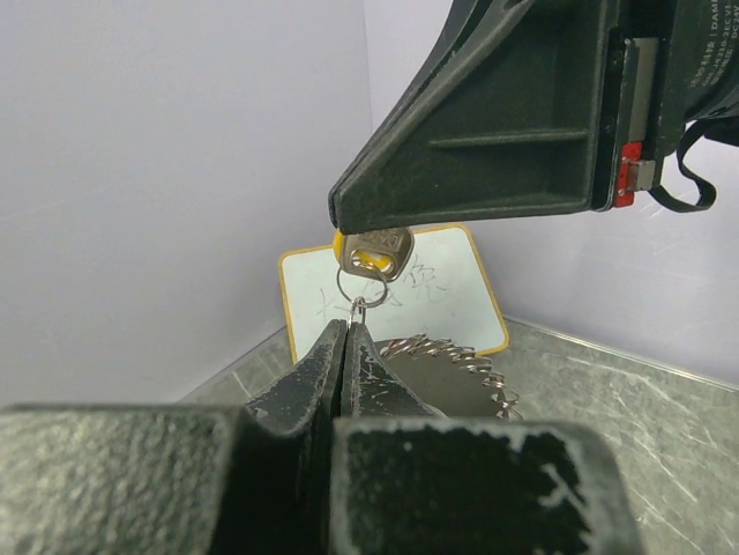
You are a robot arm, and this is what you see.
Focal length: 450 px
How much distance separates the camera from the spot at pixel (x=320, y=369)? The spot at pixel (x=320, y=369) appears at a camera distance of 9.9 cm.
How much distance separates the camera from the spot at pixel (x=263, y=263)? The spot at pixel (x=263, y=263) appears at a camera distance of 71.0 cm.
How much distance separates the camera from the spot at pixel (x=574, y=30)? The spot at pixel (x=574, y=30) appears at a camera distance of 13.2 cm.
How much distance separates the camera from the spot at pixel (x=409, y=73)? The spot at pixel (x=409, y=73) appears at a camera distance of 71.0 cm.
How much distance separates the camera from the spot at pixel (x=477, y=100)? The spot at pixel (x=477, y=100) appears at a camera distance of 13.6 cm.
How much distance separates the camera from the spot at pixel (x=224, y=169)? The spot at pixel (x=224, y=169) appears at a camera distance of 60.8 cm.
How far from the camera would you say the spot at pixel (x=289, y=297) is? Seen from the camera, the spot at pixel (x=289, y=297) lies at a depth of 64.4 cm.
